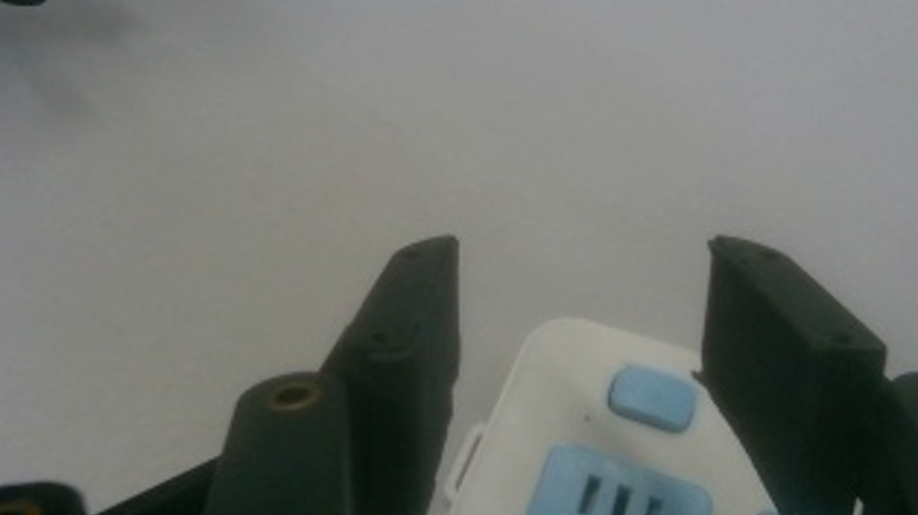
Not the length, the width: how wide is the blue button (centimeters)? About 1.2 centimetres
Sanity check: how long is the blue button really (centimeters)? About 1.7 centimetres
